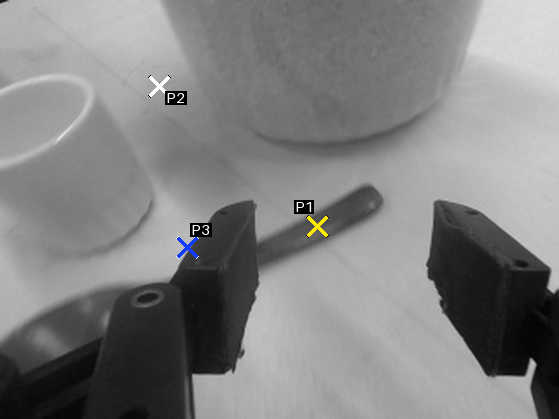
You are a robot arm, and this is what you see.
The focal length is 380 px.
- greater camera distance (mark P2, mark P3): Mark P2.
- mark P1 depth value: 19 cm.
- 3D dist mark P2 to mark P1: 19 cm.
